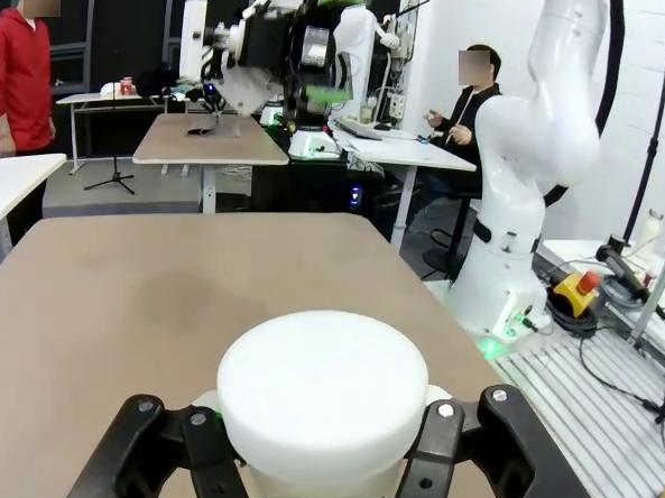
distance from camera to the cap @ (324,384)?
approximately 0.094 m

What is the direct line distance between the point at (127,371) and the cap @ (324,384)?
approximately 0.304 m

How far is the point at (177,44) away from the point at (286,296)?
approximately 3.750 m

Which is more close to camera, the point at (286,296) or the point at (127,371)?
the point at (127,371)

